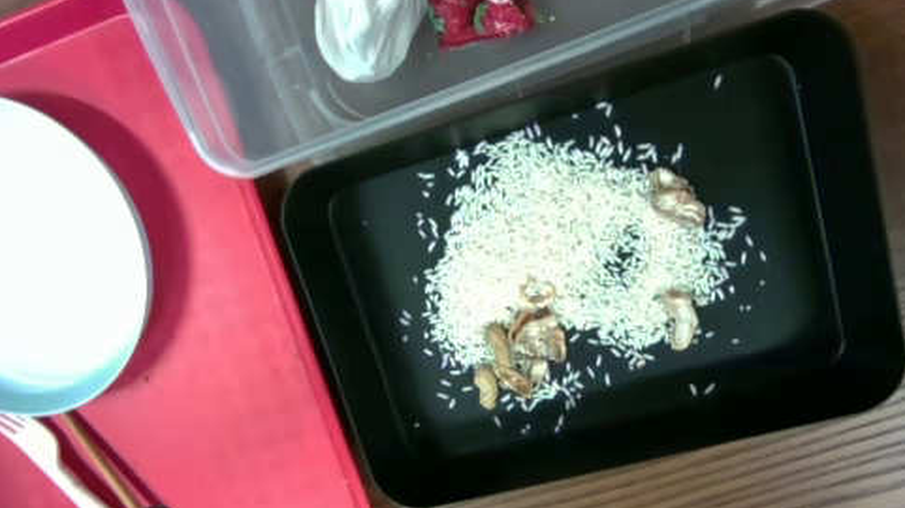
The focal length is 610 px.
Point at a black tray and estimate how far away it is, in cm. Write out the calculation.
Pixel: (770, 128)
Edge pixels: (327, 374), (877, 194)
Size in the image = √((877 - 327)² + (374 - 194)²) = 579 px
Physical size ≈ 27.9 cm
Depth = focal length × physical size / size in the image = 610 × 27.9 / 579 = 29.4 cm
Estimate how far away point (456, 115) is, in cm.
30.8
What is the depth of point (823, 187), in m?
0.30
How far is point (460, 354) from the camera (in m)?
0.34
